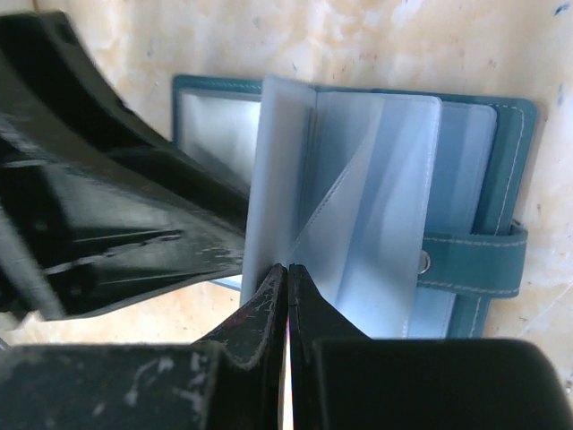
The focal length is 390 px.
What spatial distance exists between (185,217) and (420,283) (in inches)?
3.62

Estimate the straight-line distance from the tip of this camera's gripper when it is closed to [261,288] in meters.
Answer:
0.036

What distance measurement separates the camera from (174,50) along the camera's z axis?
21.7 cm

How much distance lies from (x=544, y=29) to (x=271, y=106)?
0.092 m

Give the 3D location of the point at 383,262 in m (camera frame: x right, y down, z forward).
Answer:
(0.038, 0.018, 0.149)

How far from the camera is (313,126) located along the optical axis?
15.5 cm

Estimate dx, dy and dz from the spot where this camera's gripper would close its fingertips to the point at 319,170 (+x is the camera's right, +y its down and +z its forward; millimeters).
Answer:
(11, -39, 6)

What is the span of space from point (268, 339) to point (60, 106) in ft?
0.430

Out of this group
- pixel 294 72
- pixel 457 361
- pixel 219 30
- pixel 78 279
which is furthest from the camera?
pixel 219 30

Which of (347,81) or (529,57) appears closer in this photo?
(529,57)

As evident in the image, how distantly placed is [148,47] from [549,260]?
0.229 m

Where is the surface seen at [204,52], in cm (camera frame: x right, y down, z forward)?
(-4.3, -8.5, 20.5)

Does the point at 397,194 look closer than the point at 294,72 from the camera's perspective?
Yes

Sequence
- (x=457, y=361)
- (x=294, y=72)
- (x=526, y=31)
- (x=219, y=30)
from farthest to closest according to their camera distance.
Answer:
1. (x=219, y=30)
2. (x=294, y=72)
3. (x=526, y=31)
4. (x=457, y=361)

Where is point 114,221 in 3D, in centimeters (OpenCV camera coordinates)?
(-6.2, 0.2, 14.2)

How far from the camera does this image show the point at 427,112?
0.435 ft

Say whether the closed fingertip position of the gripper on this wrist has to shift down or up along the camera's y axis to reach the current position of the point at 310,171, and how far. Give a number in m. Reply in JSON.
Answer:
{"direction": "up", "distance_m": 0.039}

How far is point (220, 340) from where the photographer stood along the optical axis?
7.7 cm

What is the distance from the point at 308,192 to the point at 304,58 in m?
0.062

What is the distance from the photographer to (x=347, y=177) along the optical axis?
0.490 ft

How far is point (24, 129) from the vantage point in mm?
115

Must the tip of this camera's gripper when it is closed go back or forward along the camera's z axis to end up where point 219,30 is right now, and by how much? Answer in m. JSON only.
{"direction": "forward", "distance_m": 0.048}

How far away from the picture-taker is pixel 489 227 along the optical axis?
136 mm

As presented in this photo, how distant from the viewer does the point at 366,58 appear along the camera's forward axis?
15.6cm

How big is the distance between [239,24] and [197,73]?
0.036m

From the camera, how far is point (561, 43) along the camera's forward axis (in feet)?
0.390

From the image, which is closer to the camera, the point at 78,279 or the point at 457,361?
the point at 457,361
